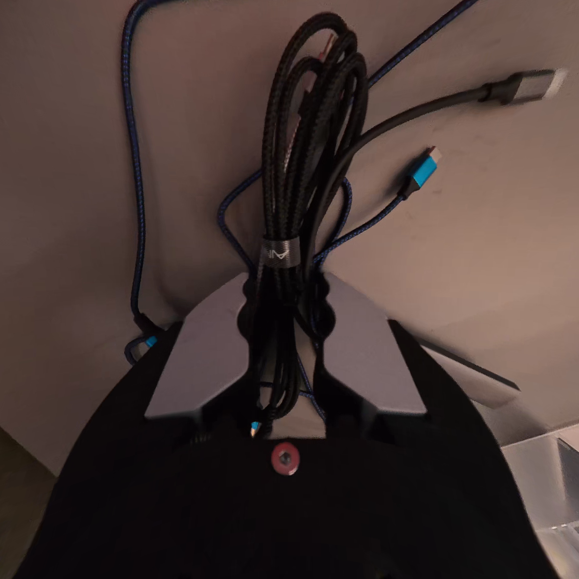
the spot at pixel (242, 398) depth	72 mm
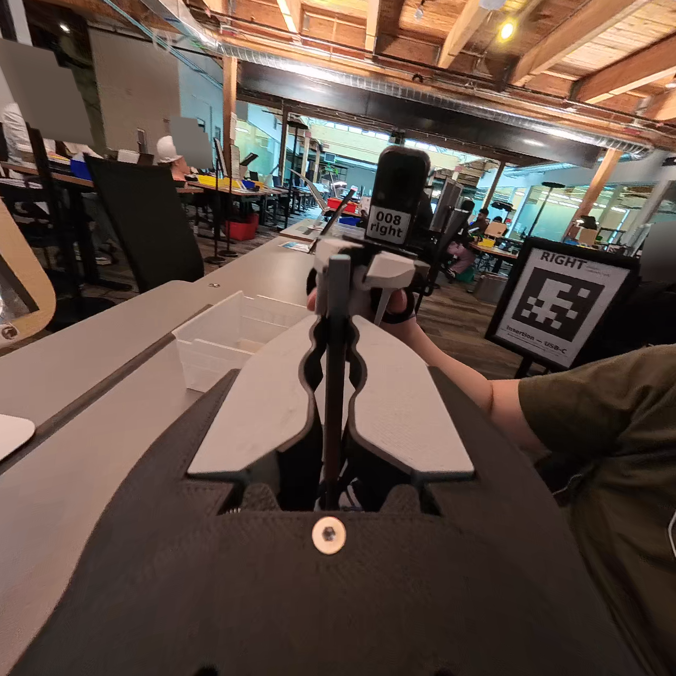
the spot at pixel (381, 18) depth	4110 mm
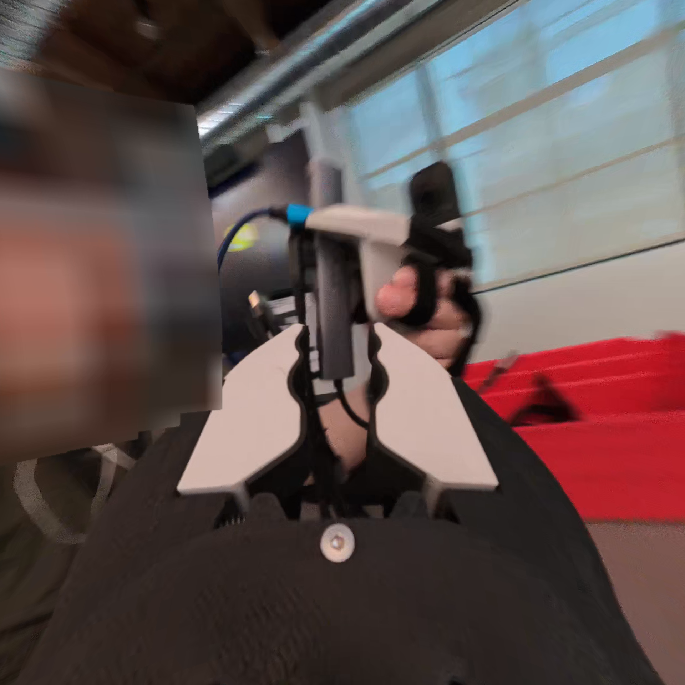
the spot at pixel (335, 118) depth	2727 mm
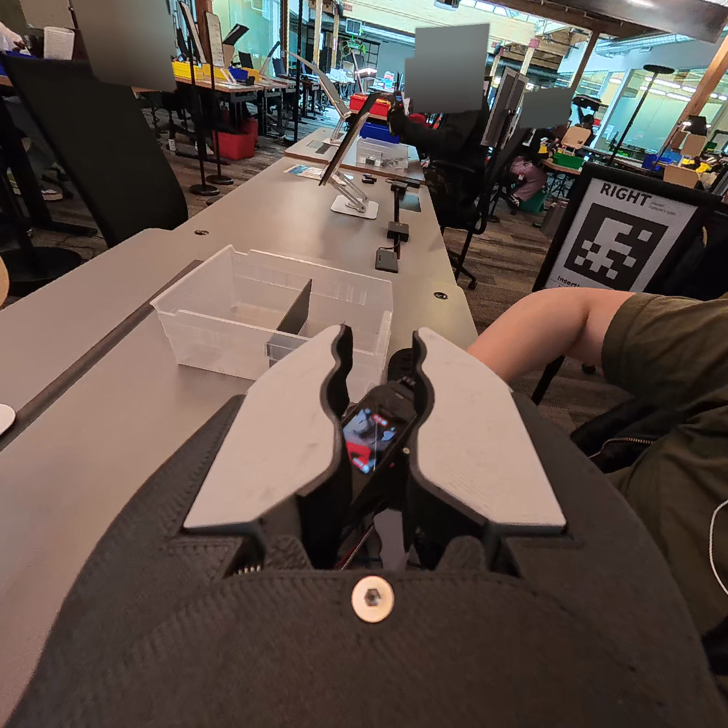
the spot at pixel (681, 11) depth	4230 mm
